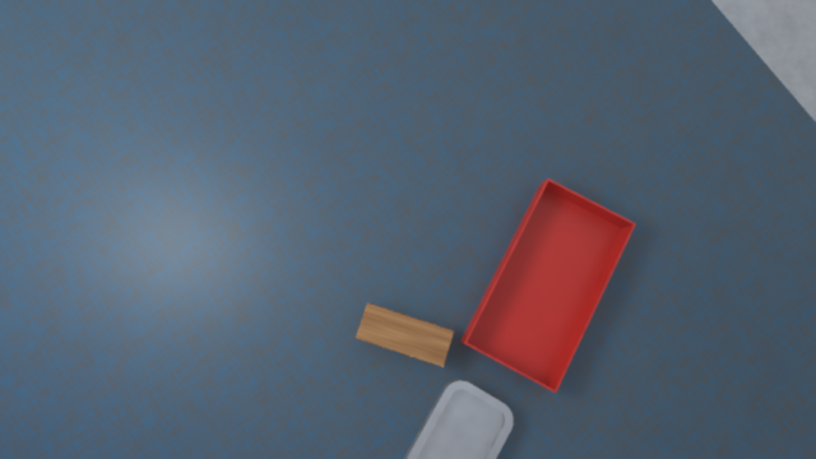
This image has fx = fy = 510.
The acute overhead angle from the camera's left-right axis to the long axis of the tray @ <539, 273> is 62°.
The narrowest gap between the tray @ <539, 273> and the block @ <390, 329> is 0.011 m.
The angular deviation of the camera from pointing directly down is 8°.
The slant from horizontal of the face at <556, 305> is 0°.
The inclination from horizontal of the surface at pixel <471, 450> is 0°.
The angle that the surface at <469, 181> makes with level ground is 0°.
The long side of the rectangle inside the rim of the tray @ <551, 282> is 0.163 m.
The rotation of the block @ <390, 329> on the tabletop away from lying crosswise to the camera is 18°.
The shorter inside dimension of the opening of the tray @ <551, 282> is 0.085 m.
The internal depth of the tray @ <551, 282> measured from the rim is 0.025 m.
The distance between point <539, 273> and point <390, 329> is 0.150 m.
